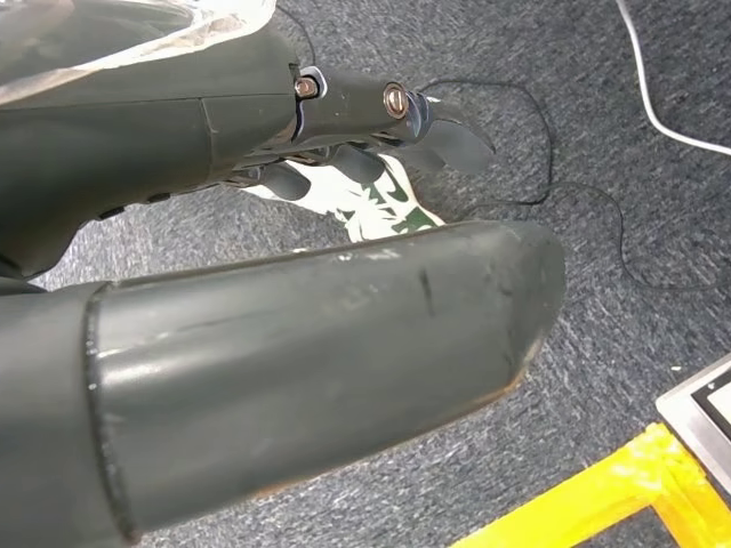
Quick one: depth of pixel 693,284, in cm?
58.2
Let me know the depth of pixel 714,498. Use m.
0.511
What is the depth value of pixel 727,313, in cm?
55.9
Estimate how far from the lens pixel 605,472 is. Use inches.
21.9
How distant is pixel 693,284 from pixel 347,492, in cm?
50.8
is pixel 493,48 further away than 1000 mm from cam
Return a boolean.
False
